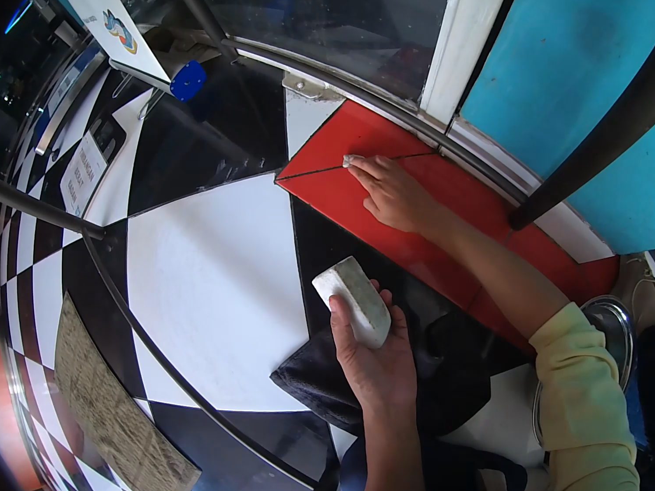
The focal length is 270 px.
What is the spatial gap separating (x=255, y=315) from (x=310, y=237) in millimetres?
153

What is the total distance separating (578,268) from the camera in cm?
34.3

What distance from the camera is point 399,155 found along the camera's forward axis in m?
0.43

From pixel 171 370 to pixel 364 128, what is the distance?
0.51 meters

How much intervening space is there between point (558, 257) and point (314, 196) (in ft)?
1.54

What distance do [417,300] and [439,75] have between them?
318 millimetres

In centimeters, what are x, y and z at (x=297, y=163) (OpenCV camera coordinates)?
(-5.3, -13.9, 44.6)

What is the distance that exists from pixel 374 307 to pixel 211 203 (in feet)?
1.16

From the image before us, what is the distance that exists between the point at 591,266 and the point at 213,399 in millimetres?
732

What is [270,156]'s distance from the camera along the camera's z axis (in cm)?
78.1

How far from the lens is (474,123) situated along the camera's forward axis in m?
0.29

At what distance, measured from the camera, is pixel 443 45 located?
0.714ft

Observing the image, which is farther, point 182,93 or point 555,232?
point 182,93

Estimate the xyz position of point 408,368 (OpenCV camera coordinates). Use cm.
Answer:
(8.0, 12.6, 24.6)

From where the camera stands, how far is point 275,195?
1.449 feet

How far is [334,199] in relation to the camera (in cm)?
42.2

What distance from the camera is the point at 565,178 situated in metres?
0.20

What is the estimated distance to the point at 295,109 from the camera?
466mm

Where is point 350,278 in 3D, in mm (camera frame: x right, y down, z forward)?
(21, 32, 256)
